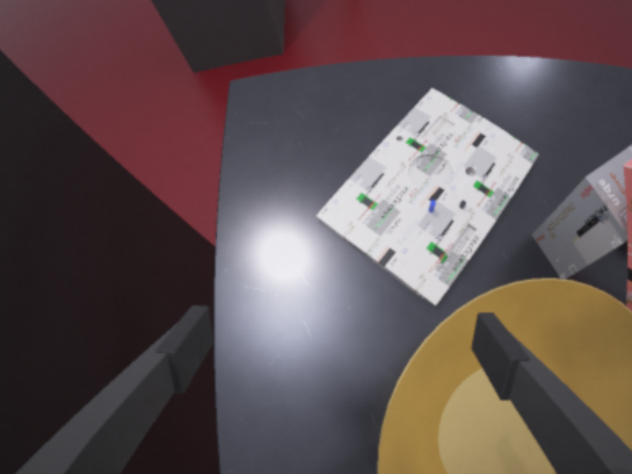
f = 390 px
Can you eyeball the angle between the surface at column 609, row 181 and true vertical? 90 deg
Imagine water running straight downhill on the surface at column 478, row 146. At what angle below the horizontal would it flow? 0 deg
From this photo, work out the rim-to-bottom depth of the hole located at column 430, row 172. 0.4 centimeters
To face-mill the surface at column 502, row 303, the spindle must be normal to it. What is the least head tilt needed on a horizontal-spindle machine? 26 deg
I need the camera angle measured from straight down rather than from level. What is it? 23 deg
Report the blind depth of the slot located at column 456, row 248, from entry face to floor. 0.7 centimeters
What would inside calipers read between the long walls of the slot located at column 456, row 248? 1.0 centimeters
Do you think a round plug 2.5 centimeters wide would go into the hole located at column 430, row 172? Yes
